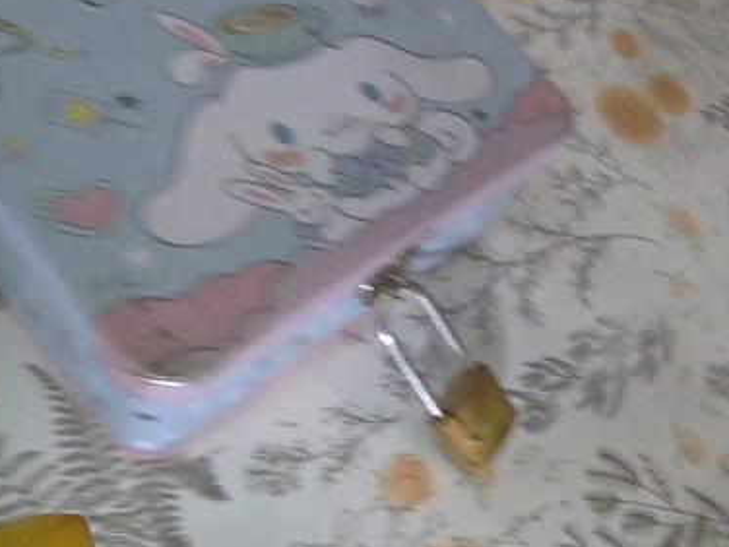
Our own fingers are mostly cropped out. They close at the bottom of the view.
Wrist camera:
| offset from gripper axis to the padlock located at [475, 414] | right 4 mm, down 84 mm |
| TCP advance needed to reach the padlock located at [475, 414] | 139 mm |
